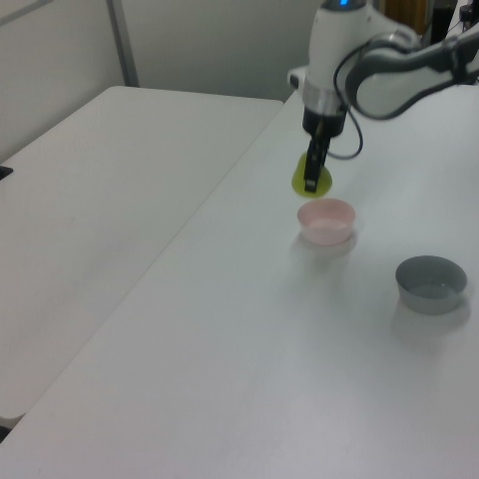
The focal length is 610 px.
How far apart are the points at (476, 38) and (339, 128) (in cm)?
29.7
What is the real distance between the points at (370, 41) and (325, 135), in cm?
18.3
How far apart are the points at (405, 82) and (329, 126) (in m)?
0.206
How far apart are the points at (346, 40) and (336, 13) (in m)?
0.043
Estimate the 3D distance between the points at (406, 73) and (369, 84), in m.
0.053
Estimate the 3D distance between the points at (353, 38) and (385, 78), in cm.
11.1
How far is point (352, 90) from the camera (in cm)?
89.2
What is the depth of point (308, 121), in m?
1.050
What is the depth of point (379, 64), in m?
0.861
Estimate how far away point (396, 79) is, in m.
0.859
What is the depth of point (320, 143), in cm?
106.6
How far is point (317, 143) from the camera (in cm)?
106.7
